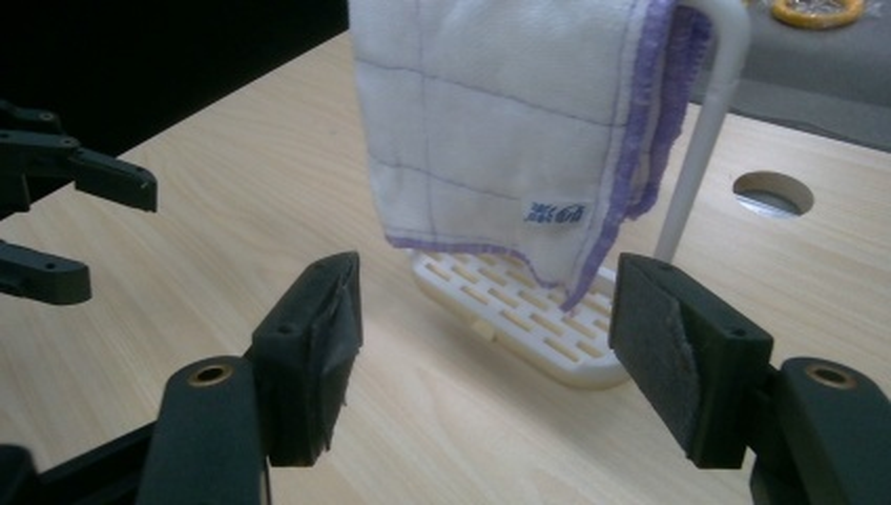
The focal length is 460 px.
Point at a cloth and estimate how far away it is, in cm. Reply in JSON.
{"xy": [524, 93], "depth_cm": 16.6}
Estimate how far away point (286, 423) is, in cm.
6.9
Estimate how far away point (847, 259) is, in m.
0.28
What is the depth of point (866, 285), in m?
0.26
